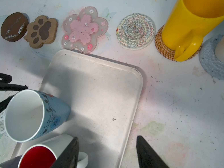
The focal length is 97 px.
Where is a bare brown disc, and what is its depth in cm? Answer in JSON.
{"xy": [14, 26], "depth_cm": 35.2}
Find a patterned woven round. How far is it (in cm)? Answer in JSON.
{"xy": [136, 31], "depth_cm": 27.2}
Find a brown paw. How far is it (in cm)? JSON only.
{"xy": [41, 32], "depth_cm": 33.3}
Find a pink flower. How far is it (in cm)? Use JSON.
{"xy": [82, 30], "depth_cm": 31.1}
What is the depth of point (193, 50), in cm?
16.6
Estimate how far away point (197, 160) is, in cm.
19.8
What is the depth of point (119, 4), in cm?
30.6
